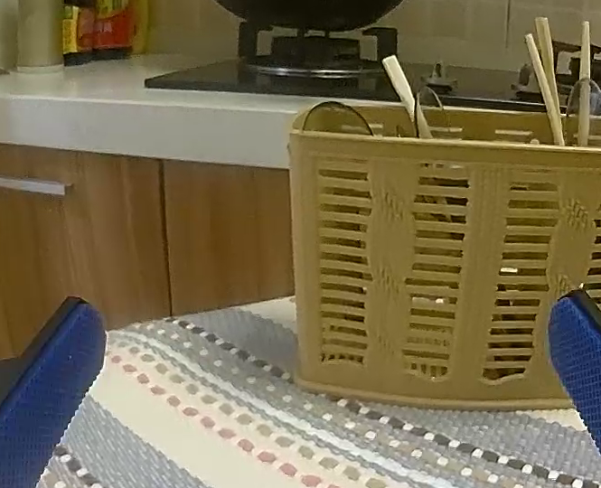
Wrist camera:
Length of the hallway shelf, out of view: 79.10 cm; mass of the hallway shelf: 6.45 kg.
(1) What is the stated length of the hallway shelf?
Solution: The stated length of the hallway shelf is 79.10 cm.
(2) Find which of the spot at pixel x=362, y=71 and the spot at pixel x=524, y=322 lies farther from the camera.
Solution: the spot at pixel x=362, y=71
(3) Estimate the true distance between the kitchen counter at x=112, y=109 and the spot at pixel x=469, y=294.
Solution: 368 millimetres
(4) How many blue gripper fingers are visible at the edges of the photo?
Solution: Two blue fingers
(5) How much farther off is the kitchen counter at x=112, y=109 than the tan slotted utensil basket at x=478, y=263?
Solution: 234 millimetres
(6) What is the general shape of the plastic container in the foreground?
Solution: Roughly rectangular box
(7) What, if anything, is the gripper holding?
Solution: The gripper is not holding anything.
